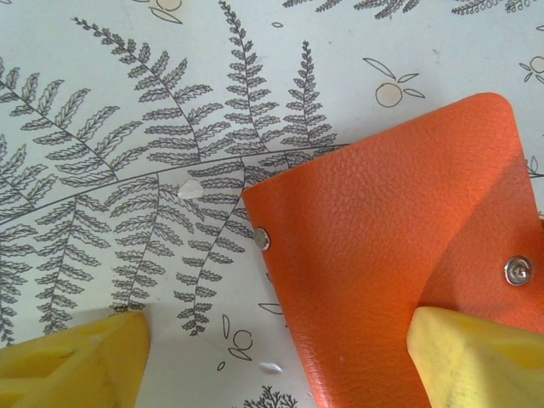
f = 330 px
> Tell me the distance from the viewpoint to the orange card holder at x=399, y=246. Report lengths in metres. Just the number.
0.089
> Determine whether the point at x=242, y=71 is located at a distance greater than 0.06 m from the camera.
yes
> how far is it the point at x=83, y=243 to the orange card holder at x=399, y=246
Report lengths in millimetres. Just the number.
90
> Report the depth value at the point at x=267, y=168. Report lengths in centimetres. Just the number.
10.0
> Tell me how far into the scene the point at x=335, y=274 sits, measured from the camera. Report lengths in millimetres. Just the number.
88
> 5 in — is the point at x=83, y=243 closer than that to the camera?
yes
